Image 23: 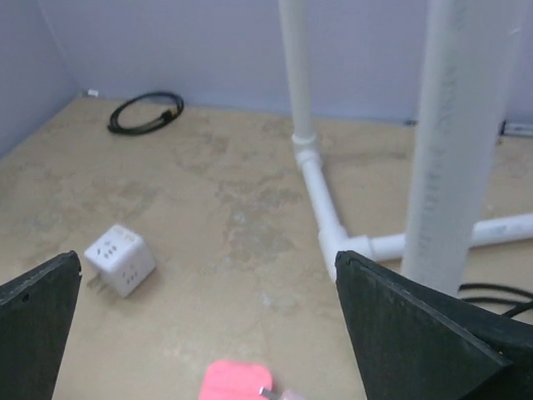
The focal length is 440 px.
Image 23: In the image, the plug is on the left.
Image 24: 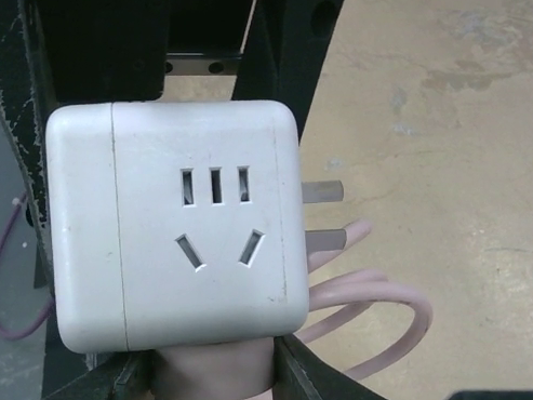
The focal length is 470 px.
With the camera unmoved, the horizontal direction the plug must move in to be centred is right.
